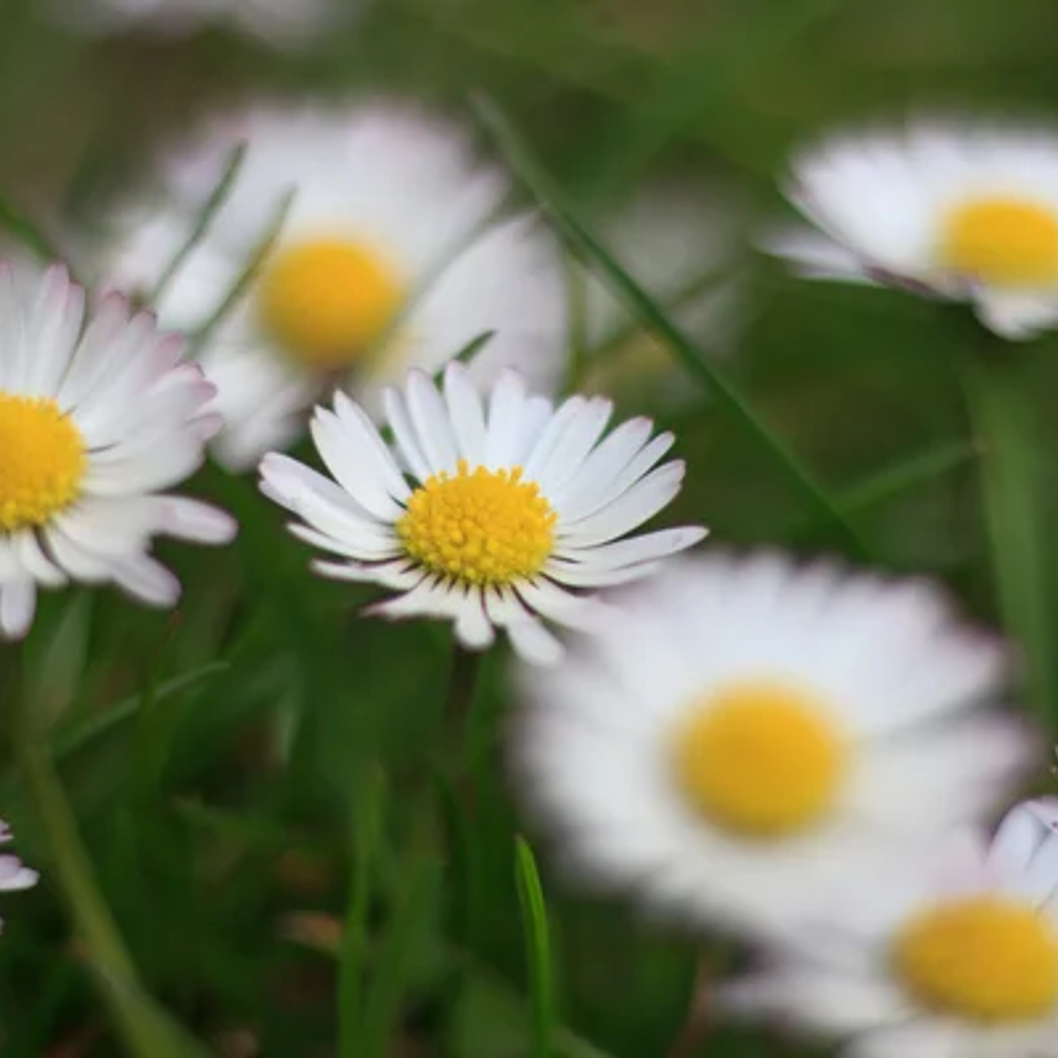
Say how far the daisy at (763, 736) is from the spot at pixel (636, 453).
Looks like 0.6 in.
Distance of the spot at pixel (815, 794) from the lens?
Looks like 5.0 in.
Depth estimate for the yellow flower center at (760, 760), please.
I'd estimate 5.0 in.
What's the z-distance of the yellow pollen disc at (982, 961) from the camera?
It's about 4.6 in away.
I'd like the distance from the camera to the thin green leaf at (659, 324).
Depth: 6.0 in.
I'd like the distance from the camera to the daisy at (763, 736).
5.1 in or so.
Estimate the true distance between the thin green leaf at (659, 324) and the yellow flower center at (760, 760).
Somewhere around 1.3 in.
